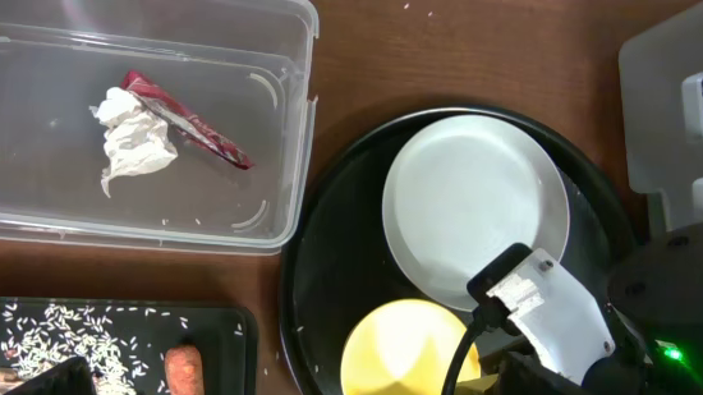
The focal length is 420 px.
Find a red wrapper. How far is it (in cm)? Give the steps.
Pixel: (137, 83)
Endpoints: (125, 76), (248, 168)
Span in the image = sqrt((248 - 125)^2 + (168 - 76)^2) = 154 px
Real span ≈ 13.2 cm
Distance from the camera = focal length * real span / span in the image = 420 * 13.2 / 154 = 36.0 cm
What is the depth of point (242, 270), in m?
0.380
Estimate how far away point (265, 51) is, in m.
0.388
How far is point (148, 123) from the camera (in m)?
0.348
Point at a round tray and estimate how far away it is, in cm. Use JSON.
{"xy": [341, 275], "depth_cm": 38.9}
